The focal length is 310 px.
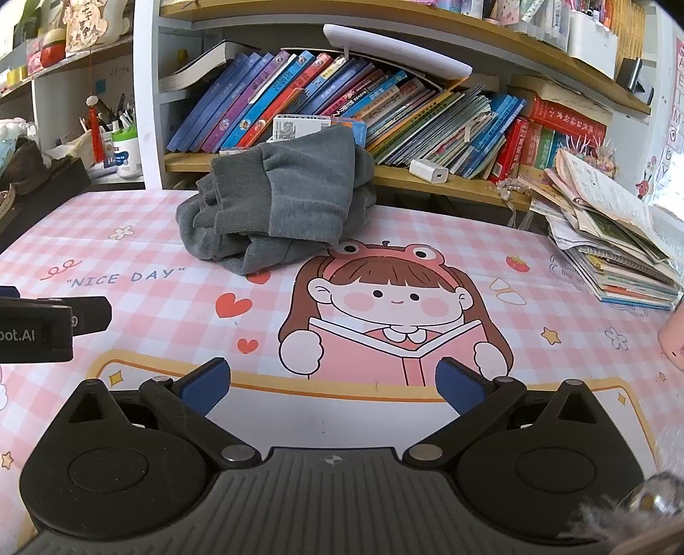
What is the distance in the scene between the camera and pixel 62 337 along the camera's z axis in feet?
0.260

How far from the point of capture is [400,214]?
0.464 m

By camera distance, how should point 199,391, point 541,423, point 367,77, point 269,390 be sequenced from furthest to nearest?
point 367,77 → point 269,390 → point 199,391 → point 541,423

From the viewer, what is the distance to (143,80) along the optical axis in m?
0.372

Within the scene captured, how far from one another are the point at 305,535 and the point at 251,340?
222 millimetres

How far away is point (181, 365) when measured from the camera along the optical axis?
0.725 feet

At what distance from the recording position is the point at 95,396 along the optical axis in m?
0.066

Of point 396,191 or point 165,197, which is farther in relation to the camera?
point 396,191

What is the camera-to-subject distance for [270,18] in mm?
415

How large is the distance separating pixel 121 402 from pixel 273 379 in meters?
0.156

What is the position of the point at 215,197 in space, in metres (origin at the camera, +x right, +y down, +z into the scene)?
(-0.122, -0.093, 0.316)

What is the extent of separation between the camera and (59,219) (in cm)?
40.5

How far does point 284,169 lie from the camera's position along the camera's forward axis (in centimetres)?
31.0

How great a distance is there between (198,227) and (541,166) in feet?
2.214

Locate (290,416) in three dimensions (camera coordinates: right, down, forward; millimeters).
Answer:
(-26, 88, 199)

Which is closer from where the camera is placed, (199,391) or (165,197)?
(199,391)

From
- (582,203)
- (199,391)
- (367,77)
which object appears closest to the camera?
(199,391)

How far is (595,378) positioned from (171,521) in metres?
0.355

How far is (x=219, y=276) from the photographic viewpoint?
31.3cm

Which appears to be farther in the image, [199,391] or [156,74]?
[156,74]

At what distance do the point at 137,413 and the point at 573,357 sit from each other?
354 millimetres

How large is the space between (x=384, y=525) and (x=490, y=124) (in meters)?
0.615

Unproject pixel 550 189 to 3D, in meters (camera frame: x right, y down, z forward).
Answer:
(0.389, -0.168, 0.448)
